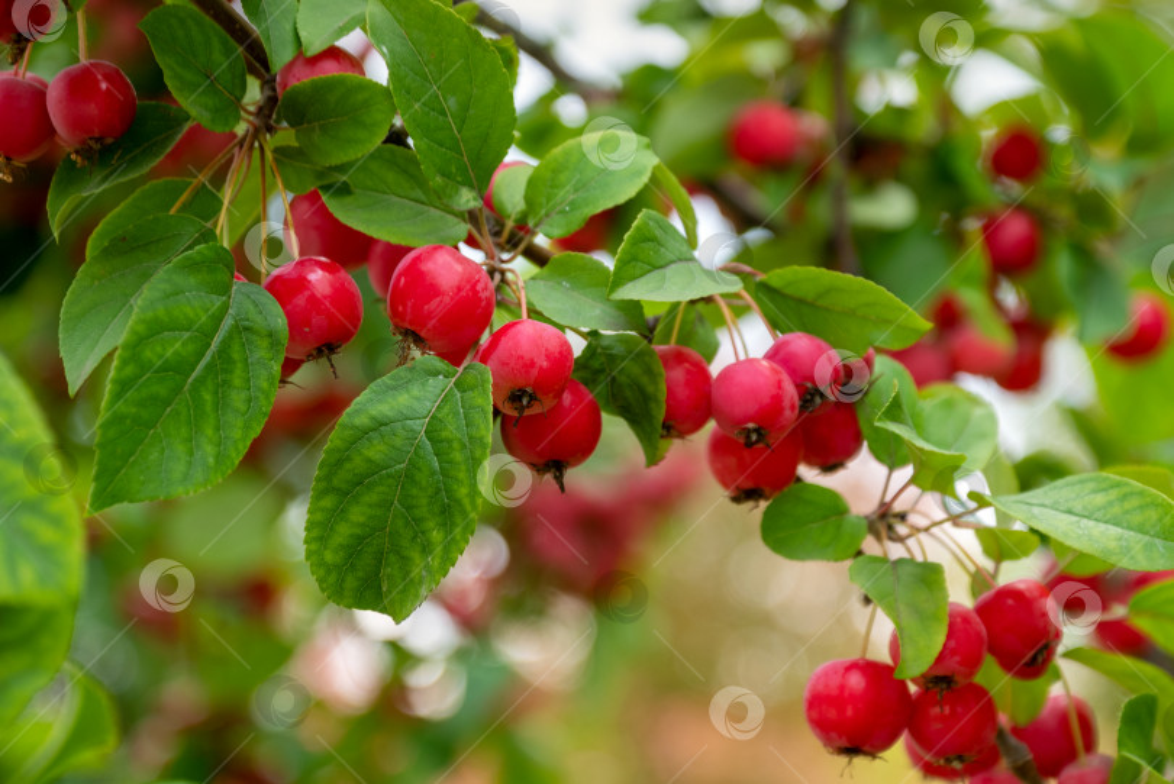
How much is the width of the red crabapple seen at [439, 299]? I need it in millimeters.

23mm.

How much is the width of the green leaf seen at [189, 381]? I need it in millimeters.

32mm.

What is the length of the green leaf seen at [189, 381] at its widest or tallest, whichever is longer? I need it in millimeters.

53mm.

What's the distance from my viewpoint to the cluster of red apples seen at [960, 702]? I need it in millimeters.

351mm.

